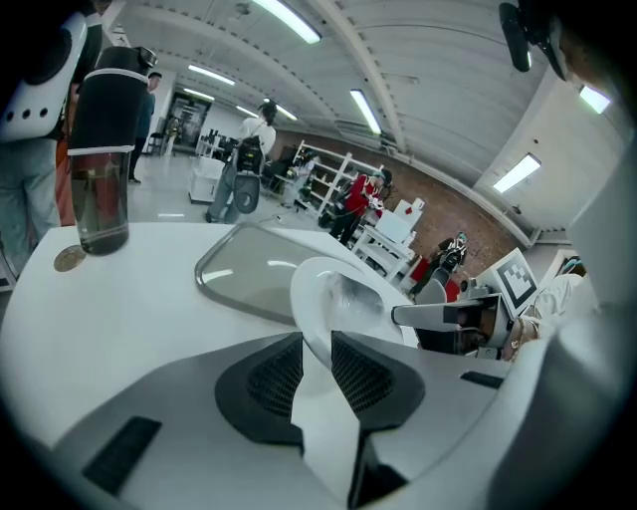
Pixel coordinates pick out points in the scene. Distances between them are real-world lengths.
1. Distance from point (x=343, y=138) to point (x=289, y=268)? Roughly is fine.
In the real scene, point (x=289, y=268) and point (x=343, y=138) are separated by 17 ft, point to point.
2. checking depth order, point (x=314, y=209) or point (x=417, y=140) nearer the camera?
When point (x=314, y=209) and point (x=417, y=140) are compared by distance to the camera, the closer is point (x=417, y=140).
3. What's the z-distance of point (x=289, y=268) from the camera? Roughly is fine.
The camera's distance to point (x=289, y=268) comes out to 1 ft.
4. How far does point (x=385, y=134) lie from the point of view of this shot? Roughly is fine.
By my estimate, point (x=385, y=134) is 9 ft from the camera.
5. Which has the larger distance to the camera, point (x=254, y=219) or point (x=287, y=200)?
From the camera's viewpoint, the farther of point (x=254, y=219) and point (x=287, y=200) is point (x=287, y=200).
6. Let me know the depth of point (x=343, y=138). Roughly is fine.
Along the camera's viewing axis, point (x=343, y=138) is 13 ft out.
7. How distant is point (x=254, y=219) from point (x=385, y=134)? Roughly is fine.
As the crow flies, point (x=385, y=134) to point (x=254, y=219) is 12 ft.
